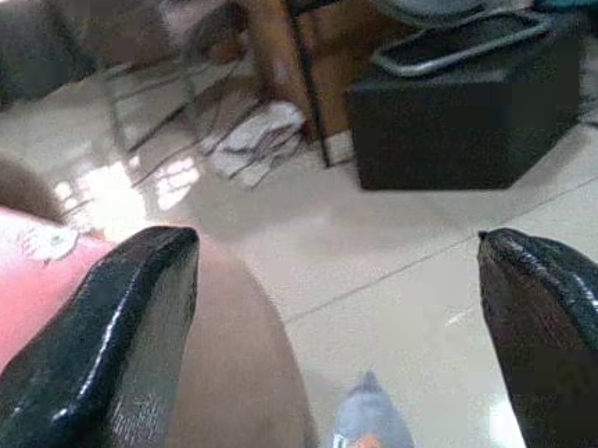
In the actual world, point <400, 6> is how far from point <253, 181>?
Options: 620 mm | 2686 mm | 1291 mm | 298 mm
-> 620 mm
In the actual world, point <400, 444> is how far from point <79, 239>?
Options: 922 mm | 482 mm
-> 482 mm
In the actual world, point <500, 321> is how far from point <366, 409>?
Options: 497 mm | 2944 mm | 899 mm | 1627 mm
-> 497 mm
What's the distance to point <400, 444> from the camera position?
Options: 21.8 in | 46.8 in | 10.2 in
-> 21.8 in
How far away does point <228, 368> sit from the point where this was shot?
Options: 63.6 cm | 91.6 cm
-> 63.6 cm
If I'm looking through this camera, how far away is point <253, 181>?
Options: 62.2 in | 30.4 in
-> 62.2 in
